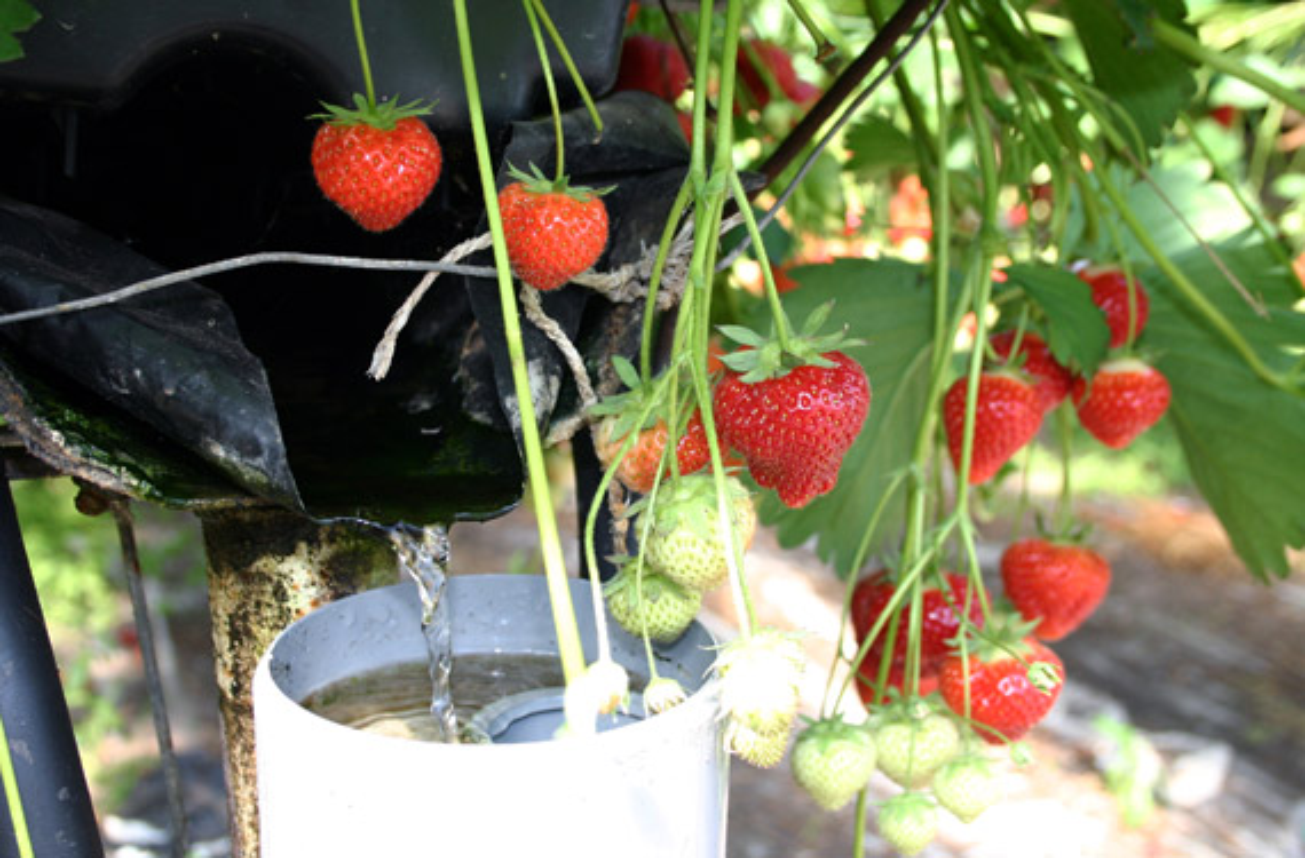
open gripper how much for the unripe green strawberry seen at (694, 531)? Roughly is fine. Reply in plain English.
I'd put it at 25 millimetres.
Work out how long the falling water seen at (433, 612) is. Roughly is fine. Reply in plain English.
I'd put the falling water seen at (433, 612) at 49 millimetres.
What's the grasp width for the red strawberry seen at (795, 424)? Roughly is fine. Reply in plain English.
36 millimetres
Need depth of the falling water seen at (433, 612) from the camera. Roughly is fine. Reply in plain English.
Approximately 467 millimetres.
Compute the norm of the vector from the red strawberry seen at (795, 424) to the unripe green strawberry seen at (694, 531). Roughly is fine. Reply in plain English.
Roughly 38 millimetres in a straight line.
